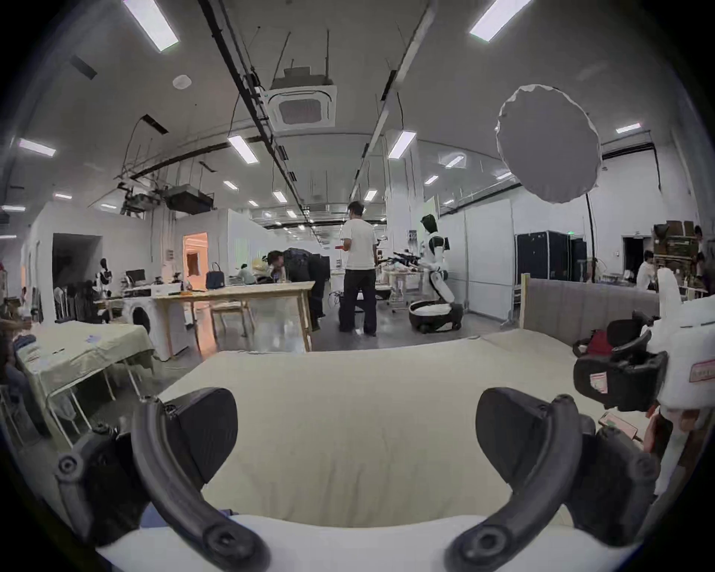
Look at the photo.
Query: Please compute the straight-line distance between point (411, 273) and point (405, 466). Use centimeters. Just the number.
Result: 373.5
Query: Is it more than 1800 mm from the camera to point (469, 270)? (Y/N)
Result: Y
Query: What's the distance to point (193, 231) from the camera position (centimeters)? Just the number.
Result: 563.3
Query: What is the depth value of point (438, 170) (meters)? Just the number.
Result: 7.250
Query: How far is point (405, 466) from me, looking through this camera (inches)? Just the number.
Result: 14.3
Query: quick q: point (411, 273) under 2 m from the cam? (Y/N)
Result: N
